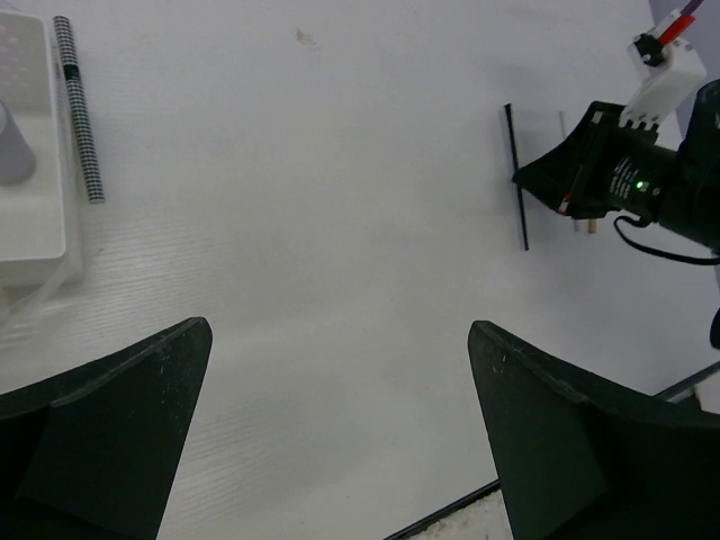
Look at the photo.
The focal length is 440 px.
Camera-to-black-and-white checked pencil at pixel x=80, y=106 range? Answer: The z-distance from the camera to the black-and-white checked pencil at pixel x=80, y=106 is 29.5 cm.
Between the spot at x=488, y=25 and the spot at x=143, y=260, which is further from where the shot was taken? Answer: Checking the spot at x=143, y=260 against the spot at x=488, y=25, the farther from the camera turns out to be the spot at x=488, y=25.
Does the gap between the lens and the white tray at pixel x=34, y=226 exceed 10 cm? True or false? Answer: true
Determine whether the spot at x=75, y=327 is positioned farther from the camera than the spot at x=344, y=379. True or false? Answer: false
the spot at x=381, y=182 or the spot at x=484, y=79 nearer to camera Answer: Between the spot at x=381, y=182 and the spot at x=484, y=79, the one more in the foreground is the spot at x=381, y=182.
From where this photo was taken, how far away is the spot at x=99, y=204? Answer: From where the picture was taken, the spot at x=99, y=204 is about 29.7 cm away.
